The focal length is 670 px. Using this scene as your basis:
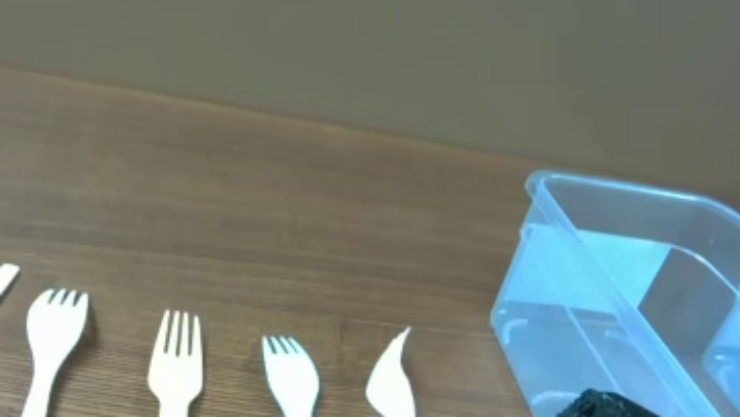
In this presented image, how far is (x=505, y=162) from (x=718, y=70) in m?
0.204

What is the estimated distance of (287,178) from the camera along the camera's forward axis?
517 millimetres

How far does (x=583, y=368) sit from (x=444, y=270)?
0.150m

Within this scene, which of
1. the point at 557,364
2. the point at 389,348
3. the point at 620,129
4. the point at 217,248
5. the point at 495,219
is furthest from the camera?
the point at 620,129

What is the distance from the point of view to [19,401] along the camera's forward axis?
0.277 metres

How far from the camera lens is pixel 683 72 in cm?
65.1

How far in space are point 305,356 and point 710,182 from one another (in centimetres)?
54.4

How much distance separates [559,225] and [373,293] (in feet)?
0.404

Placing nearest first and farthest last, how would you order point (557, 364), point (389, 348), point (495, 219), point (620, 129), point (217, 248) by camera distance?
point (557, 364) < point (389, 348) < point (217, 248) < point (495, 219) < point (620, 129)

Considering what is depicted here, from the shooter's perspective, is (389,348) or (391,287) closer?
(389,348)

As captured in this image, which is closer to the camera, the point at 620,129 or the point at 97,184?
the point at 97,184

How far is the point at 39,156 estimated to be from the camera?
17.57 inches

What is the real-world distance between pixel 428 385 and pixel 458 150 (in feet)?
1.082

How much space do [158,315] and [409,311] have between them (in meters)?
0.154

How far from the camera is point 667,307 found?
1.457ft

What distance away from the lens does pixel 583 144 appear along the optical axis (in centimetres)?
68.2

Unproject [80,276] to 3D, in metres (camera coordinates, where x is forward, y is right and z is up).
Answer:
(0.356, -0.163, -0.039)

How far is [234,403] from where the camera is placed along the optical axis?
315 mm

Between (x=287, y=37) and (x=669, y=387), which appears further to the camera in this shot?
(x=287, y=37)

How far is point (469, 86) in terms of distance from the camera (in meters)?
0.632

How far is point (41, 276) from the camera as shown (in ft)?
1.135

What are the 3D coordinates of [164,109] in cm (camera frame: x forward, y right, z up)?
(56.4, -18.1, 8.8)

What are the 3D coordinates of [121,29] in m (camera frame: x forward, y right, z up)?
(0.556, -0.219, 0.158)
